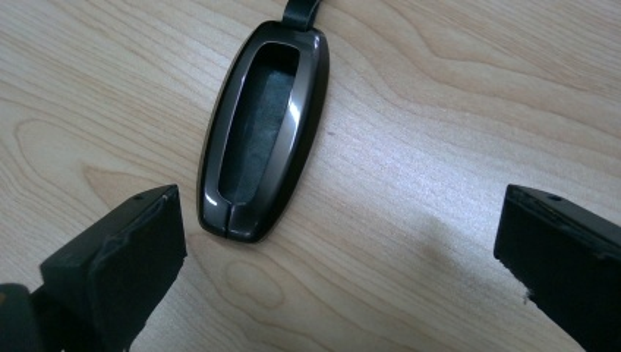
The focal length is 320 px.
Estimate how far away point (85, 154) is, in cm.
13.9
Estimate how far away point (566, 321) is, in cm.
6.7
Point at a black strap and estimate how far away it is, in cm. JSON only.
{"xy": [302, 21], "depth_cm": 12.7}
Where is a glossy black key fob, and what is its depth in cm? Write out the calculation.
Location: (265, 116)
Endpoints: (217, 104), (316, 132)
Size in the image = √((316 − 217)² + (132 − 104)²) = 103 px
Physical size ≈ 3.8 cm
Depth = focal length × physical size ÷ size in the image = 320 × 3.8 ÷ 103 = 11.8 cm
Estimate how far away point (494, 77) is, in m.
0.132
